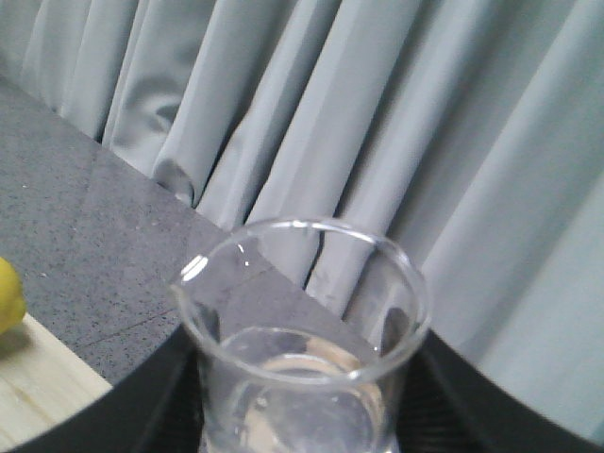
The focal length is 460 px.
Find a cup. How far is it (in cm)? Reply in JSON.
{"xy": [315, 368], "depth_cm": 13.3}
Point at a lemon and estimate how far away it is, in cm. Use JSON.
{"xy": [11, 294], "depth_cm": 29.8}
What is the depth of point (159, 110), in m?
0.713
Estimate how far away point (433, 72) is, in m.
0.510
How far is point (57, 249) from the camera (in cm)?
46.8
